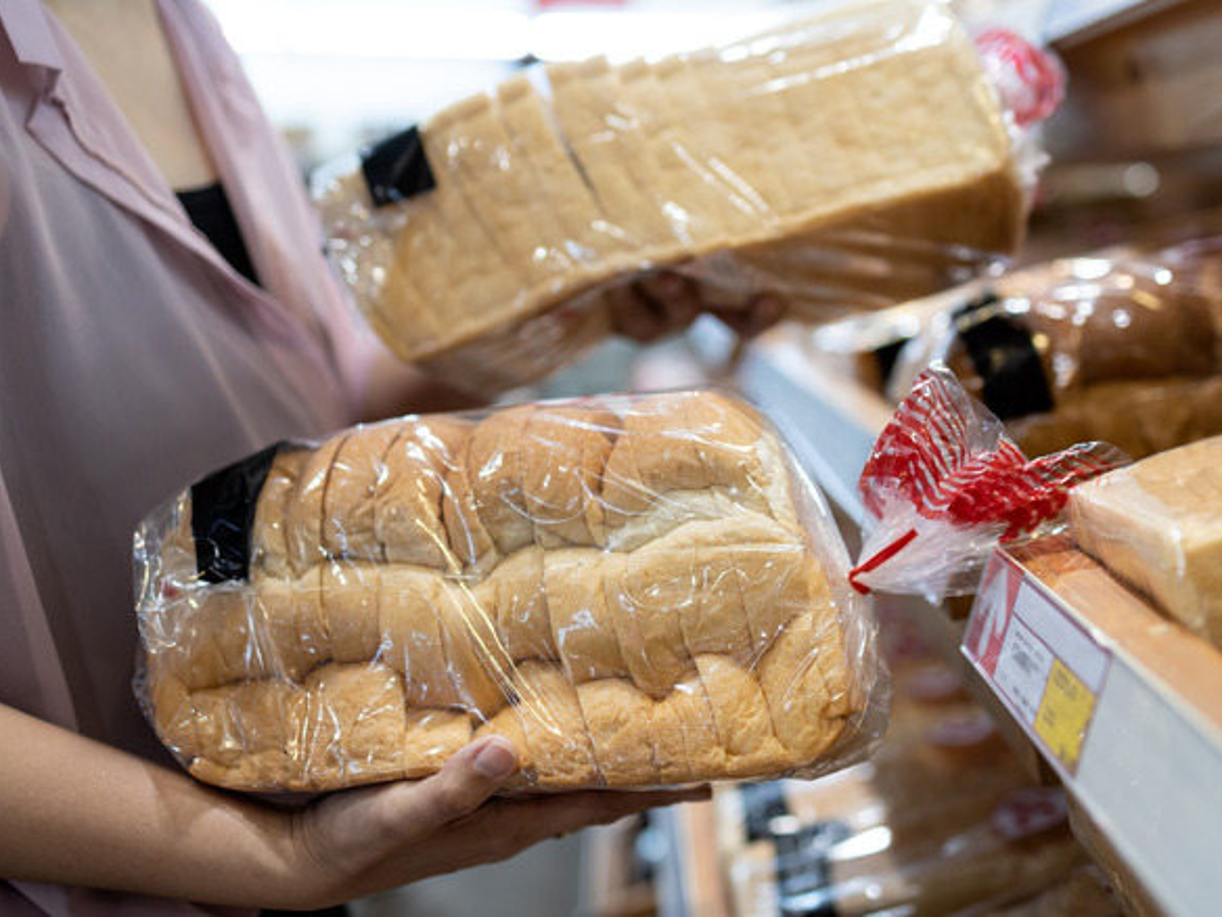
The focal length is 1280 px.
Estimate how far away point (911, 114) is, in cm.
58.7
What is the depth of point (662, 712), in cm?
42.4
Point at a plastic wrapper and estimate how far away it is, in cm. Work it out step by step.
Pixel: (511, 604)
Endpoints: (141, 610), (869, 604)
Size in pixels = √((869 - 141)² + (610 - 604)²) = 728 px
Actual size ≈ 25.0 cm
Distance from the camera = focal length × actual size / size in pixels = 1280 × 25.0 / 728 = 44.0 cm
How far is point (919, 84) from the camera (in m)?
0.587
